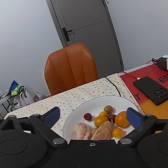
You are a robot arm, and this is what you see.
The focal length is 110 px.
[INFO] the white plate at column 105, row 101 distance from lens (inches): 14.1
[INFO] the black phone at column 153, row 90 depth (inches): 13.3
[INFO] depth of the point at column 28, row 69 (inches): 75.2
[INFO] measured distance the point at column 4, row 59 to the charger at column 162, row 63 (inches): 93.0
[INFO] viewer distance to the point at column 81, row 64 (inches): 39.5
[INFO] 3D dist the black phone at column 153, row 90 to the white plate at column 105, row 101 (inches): 6.8
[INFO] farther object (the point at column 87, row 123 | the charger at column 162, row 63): charger at column 162, row 63
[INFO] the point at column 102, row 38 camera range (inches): 70.0
